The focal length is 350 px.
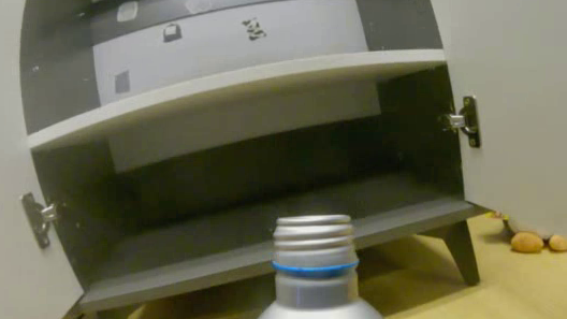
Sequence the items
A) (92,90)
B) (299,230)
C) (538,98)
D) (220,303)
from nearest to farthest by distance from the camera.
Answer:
1. (299,230)
2. (538,98)
3. (220,303)
4. (92,90)

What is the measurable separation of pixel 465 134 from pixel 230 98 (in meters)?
0.262

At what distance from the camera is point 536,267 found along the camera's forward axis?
0.330 m

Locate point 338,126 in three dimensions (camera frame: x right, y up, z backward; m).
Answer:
(0.090, 0.065, -0.570)

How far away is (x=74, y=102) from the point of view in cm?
44.8

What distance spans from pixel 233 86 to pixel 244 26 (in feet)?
1.087

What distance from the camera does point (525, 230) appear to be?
38.2 cm

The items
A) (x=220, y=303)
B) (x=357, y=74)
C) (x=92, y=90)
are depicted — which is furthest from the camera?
(x=92, y=90)

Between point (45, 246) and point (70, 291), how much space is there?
2.28 inches

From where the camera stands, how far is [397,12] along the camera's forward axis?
0.441 meters

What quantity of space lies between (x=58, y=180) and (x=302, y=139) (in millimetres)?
373

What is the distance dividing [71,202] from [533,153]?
466 mm

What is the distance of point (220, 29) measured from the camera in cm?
56.5

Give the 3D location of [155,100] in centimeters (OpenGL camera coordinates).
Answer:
(-11.5, 6.5, -29.4)

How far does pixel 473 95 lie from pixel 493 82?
3.2 cm

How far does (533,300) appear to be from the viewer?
0.902ft

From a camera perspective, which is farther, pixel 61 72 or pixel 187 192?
pixel 187 192

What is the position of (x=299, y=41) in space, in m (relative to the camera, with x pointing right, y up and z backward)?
(0.021, 0.241, -0.581)

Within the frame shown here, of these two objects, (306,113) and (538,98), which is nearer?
(538,98)

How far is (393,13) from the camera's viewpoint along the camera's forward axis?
1.492 feet

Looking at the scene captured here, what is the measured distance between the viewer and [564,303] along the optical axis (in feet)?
0.816

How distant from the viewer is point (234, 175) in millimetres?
554

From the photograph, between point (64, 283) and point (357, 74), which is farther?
point (357, 74)
